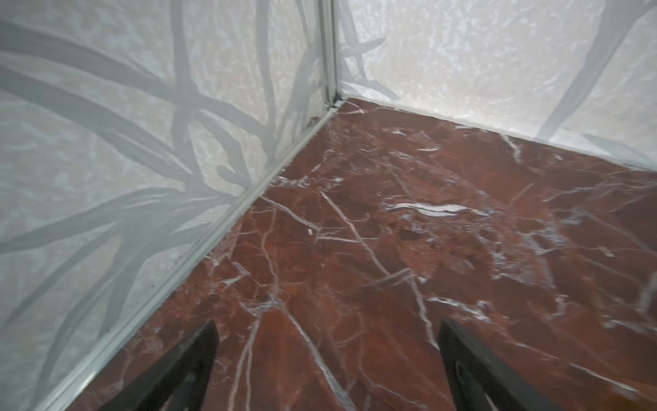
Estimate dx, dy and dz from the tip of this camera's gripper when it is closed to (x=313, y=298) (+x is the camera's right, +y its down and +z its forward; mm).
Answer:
(-14, 43, 147)

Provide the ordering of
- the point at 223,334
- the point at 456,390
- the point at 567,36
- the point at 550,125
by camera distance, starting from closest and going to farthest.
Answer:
the point at 456,390 → the point at 223,334 → the point at 567,36 → the point at 550,125

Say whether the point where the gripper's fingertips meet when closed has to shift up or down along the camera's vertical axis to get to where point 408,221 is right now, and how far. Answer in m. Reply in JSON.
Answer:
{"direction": "up", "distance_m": 0.030}

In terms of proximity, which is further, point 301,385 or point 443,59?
point 443,59

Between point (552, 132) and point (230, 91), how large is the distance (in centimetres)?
50.0

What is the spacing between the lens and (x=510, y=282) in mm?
235

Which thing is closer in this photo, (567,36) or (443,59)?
(567,36)

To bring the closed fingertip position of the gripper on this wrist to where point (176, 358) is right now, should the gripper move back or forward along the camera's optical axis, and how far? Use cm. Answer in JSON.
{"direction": "back", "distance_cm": 2.3}

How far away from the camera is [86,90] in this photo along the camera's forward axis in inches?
8.03

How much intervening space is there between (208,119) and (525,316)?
0.42m

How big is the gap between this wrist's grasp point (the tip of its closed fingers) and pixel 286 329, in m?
0.15

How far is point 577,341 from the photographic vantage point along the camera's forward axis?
20.1 centimetres

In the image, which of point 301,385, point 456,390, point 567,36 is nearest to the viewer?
point 456,390

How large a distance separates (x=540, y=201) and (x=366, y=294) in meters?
0.25

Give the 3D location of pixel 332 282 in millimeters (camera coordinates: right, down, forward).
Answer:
(6, 80, 251)

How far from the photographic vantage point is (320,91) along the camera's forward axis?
49.9 centimetres

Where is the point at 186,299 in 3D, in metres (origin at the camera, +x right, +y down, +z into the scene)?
(-0.155, 0.098, 0.253)

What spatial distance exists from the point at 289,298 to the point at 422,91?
1.334 feet

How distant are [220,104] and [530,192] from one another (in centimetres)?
42.8

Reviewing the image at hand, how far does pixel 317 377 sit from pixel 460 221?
225mm

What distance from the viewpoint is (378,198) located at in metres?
0.31

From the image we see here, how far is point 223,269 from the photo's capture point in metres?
0.27

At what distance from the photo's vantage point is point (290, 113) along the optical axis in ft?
1.47

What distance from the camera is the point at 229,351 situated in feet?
0.72

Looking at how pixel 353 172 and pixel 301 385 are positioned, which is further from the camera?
pixel 353 172

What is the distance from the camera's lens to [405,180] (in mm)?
328

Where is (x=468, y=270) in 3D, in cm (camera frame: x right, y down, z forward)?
(15.2, 6.7, 24.6)
